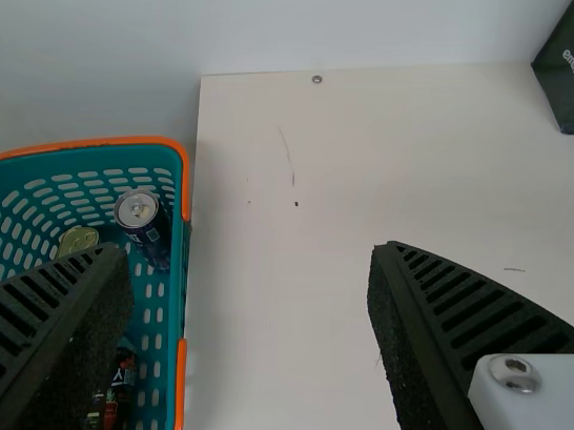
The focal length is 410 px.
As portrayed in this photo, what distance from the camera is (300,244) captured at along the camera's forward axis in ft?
1.567

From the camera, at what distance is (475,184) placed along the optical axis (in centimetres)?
51.1

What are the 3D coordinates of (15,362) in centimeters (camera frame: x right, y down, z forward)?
(-5.0, 2.7, 7.3)

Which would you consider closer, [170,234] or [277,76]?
[170,234]

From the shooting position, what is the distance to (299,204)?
1.645 feet

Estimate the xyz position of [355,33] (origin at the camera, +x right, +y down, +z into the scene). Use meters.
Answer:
(0.092, -0.243, 0.550)

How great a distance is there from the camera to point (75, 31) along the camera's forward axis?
52.2cm

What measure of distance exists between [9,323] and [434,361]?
3.41 inches

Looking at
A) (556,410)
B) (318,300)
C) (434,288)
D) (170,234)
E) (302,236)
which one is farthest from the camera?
(170,234)

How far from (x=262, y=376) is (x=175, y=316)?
11.1cm

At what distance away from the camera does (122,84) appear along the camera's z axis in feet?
1.978

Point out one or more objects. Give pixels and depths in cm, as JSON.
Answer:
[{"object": "coffee bottle", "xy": [107, 417], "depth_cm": 46.1}]

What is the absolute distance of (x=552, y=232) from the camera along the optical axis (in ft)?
1.577

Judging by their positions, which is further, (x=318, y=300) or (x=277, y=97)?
(x=277, y=97)

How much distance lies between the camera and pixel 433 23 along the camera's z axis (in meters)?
0.543

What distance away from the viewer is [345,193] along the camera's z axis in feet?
1.663

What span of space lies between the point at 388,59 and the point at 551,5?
0.207 meters

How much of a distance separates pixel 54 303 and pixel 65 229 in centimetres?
57.5
